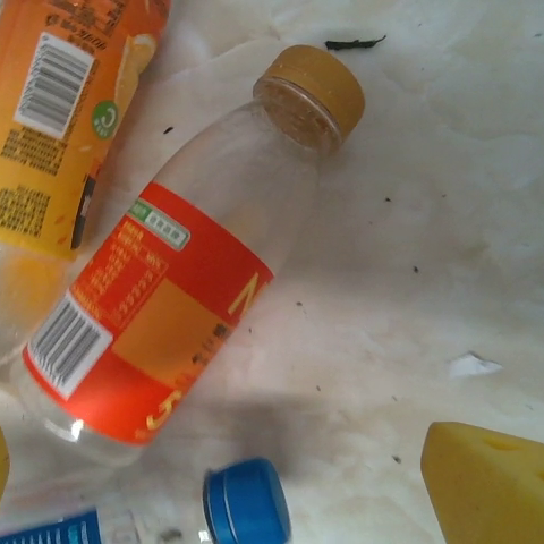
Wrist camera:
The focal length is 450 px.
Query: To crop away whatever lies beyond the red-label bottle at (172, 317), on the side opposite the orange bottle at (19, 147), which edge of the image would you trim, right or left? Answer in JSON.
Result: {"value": "right"}
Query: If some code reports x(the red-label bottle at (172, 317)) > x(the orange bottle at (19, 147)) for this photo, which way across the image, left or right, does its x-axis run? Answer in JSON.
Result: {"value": "right"}
